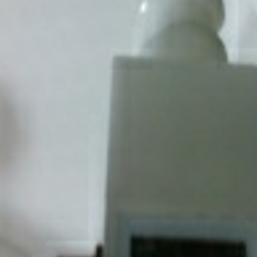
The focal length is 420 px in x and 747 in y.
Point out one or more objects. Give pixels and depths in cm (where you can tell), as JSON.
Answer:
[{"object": "leg", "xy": [186, 145]}, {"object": "white tray", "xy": [41, 11], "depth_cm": 18.1}]

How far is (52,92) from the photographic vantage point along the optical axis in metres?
0.191

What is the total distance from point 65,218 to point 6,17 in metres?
0.061

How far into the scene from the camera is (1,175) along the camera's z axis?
20.4 centimetres

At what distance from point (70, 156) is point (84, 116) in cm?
1.4

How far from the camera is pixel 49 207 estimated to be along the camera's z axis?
8.17 inches

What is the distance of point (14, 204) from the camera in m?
0.208

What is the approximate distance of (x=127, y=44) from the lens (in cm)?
18.4

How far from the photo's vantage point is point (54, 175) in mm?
203

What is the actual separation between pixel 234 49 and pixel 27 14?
8.9 centimetres

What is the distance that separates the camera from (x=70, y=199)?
206 mm

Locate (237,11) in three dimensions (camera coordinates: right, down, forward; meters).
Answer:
(0.046, -0.028, 0.176)

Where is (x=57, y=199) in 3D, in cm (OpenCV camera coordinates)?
(-3.4, 1.9, 20.6)

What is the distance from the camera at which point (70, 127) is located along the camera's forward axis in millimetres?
195
